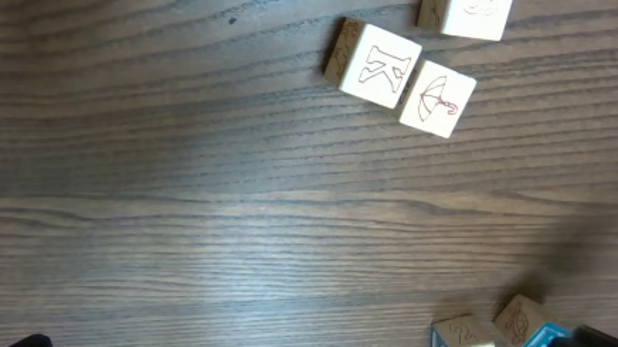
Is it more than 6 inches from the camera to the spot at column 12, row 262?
Yes
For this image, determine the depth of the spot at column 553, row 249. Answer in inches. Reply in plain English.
In camera coordinates, the spot at column 553, row 249 has a depth of 12.4 inches.
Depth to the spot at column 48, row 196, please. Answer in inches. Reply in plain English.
The distance between the camera and the spot at column 48, row 196 comes out to 8.8 inches.
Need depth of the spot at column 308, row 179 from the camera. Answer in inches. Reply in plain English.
The z-distance from the camera to the spot at column 308, row 179 is 9.9 inches.
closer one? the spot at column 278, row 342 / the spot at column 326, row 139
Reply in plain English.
Comparing the spot at column 278, row 342 with the spot at column 326, row 139, the nearer to the camera is the spot at column 326, row 139.
